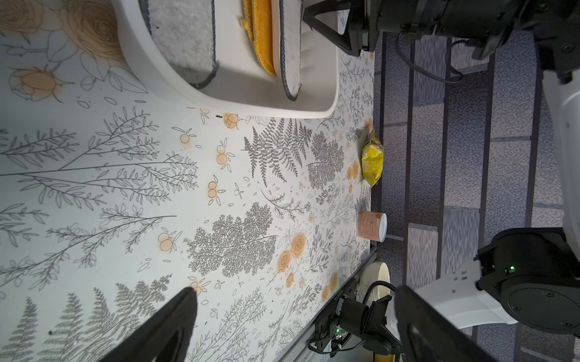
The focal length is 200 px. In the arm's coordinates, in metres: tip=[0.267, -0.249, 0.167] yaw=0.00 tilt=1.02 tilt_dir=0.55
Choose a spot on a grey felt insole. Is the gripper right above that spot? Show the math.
Grey felt insole: pixel (182, 20)
Spot straight below the gripper: (160, 240)
Offset right in the image ≈ 0.011 m
Offset up in the image ≈ 0.181 m
Image right, in the arm's axes = (cos(yaw), sin(yaw)) = (cos(0.00), sin(0.00)) = (1.000, 0.000)
Image up, in the arm's axes = (-sin(yaw), cos(yaw)) = (0.000, 1.000)
Move = offset right × image right + offset up × image up = 0.011 × (1.000, 0.000) + 0.181 × (0.000, 1.000) = (0.011, 0.181) m
Target = tip + move = (0.267, -0.249) + (0.011, 0.181) = (0.278, -0.068) m
Length of the move = √(0.011² + 0.181²) = 0.181 m
Lined up (within 0.02 m)? 0.181 ≥ 0.02, so no
